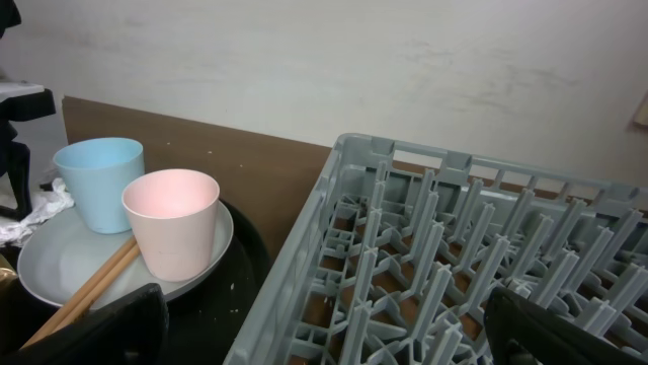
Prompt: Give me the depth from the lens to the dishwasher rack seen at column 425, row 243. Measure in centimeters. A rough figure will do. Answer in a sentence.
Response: That's 29cm.

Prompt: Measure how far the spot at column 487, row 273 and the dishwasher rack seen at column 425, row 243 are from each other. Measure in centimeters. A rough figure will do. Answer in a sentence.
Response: They're about 6cm apart.

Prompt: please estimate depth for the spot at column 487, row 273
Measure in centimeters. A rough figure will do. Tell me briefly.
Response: Looks like 29cm.

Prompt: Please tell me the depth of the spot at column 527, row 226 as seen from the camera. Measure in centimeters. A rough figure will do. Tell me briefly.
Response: Looks like 41cm.

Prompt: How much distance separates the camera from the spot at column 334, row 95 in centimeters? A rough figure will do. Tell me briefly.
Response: Close to 59cm.

